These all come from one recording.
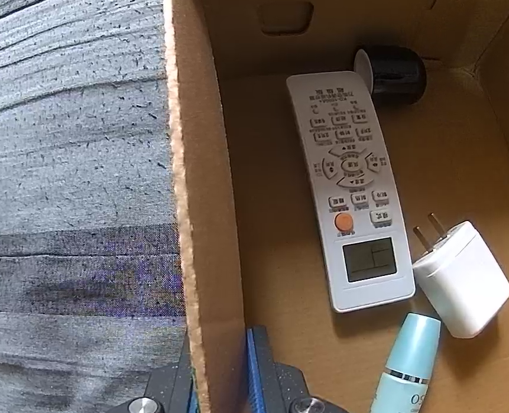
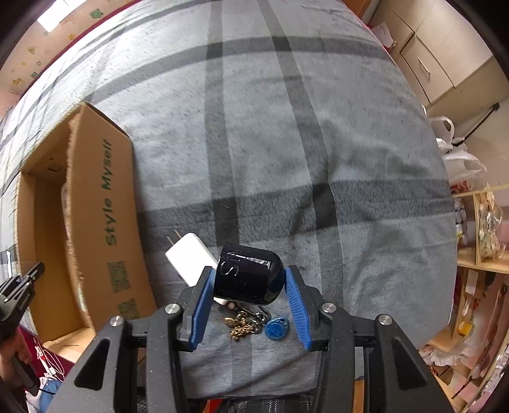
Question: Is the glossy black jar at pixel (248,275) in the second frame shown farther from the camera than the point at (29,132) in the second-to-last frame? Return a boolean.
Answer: False

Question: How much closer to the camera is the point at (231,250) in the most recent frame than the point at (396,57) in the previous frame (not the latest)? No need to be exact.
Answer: 8 cm

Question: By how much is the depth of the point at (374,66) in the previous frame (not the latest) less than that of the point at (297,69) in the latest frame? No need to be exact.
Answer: 4 cm

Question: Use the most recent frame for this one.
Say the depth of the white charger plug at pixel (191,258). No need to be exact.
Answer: 20 cm

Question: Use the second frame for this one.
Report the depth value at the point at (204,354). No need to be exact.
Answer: 21 cm

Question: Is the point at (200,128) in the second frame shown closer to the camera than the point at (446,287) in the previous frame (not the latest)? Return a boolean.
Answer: False

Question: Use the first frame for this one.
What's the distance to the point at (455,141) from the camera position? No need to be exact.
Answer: 21 cm

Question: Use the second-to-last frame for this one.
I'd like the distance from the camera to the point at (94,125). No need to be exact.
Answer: 23 cm

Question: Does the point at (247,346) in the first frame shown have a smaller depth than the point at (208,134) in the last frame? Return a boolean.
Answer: True

